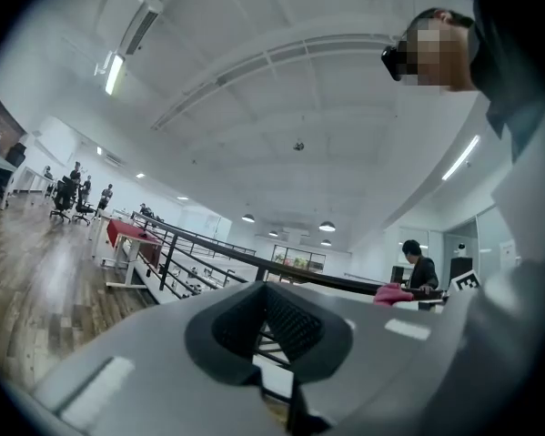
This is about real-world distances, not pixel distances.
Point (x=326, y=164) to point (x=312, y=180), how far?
My estimate is 2.8 ft.

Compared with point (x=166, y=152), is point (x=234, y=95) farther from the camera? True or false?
False

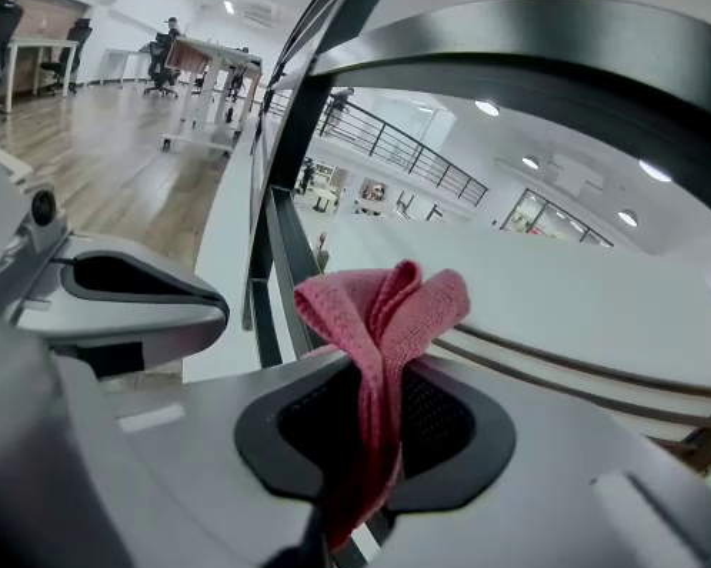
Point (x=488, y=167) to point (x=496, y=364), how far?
My estimate is 22.9 ft.

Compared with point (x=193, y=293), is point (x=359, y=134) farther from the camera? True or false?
True

